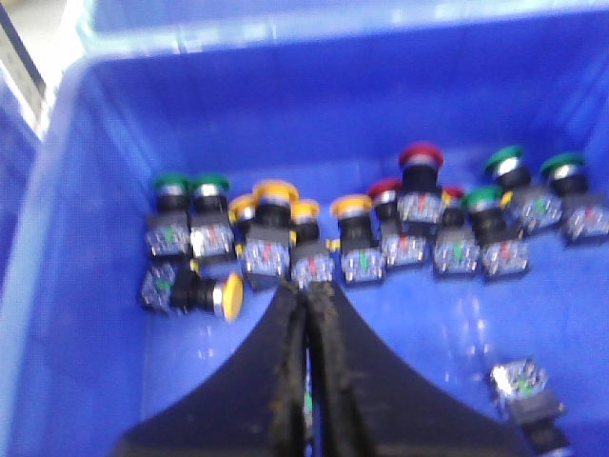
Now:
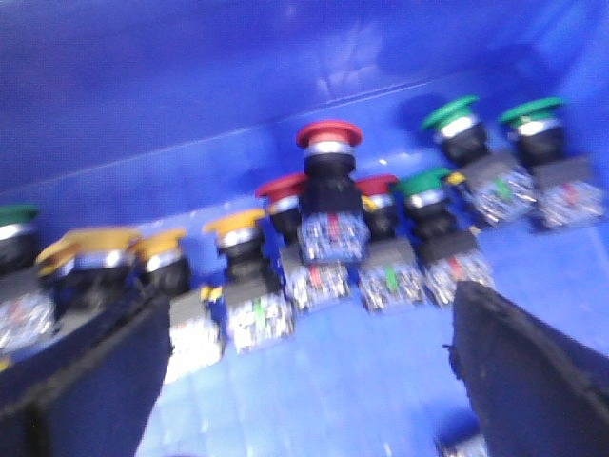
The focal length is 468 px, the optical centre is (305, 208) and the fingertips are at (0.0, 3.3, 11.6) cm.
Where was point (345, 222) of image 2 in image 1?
[430, 201]
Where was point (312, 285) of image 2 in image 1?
[401, 248]
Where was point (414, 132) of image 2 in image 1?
[478, 175]
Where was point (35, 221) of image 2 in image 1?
[225, 191]
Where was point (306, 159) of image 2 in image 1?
[404, 170]
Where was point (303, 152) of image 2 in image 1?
[401, 169]
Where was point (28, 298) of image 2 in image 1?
[220, 227]
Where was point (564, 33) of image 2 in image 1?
[583, 119]
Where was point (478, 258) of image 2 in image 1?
[522, 246]
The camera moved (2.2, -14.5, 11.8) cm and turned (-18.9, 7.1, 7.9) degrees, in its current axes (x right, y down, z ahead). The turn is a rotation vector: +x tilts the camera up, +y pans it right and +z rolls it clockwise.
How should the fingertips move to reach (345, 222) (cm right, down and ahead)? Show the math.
Same point in image 1: (430, 201)
Lens distortion: small
Without the rotation = (430, 201) rotated by (18.9, -7.1, -7.9) degrees = (362, 28)
Shift in y = 28 - 222 = -194 px
Pixels from centre = 28 - 208 = -180 px
Depth = (focal length * move down - pixels from centre * move ahead) / shift = (468 * (-14.5) - (-180) * 11.8) / (-194) = (-6786 - (-2124)) / (-194) = -4662 / (-194) = 24.0 cm
Right of the camera = (x - centre x) * depth / focal length = (345 - 305) * 24.0 / 468 = 2.1 cm
Down from the camera = (y - centre y) * depth / focal length = (222 - 208) * 24.0 / 468 = 0.7 cm
Offset = (right, down, depth) - fingertips = (2.1, 0.7, 24.0) - (0.0, 3.3, 11.6) = (2.1, -2.6, 12.4) cm
Would the fingertips close on that exact spot? no
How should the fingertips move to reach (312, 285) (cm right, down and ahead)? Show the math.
Same point in image 1: (401, 248)
Lens distortion: small
Without the rotation = (401, 248) rotated by (18.9, -7.1, -7.9) degrees = (337, 82)
Shift in y = 82 - 285 = -203 px
Pixels from centre = 82 - 208 = -126 px
Depth = (focal length * move down - pixels from centre * move ahead) / shift = (468 * (-14.5) - (-126) * 11.8) / (-203) = (-6786 - (-1486.8)) / (-203) = -5299.2 / (-203) = 26.1 cm
Right of the camera = (x - centre x) * depth / focal length = (312 - 305) * 26.1 / 468 = 0.4 cm
Down from the camera = (y - centre y) * depth / focal length = (285 - 208) * 26.1 / 468 = 4.3 cm
Offset = (right, down, depth) - fingertips = (0.4, 4.3, 26.1) - (0.0, 3.3, 11.6) = (0.4, 1.0, 14.5) cm
Would the fingertips close on that exact spot? no
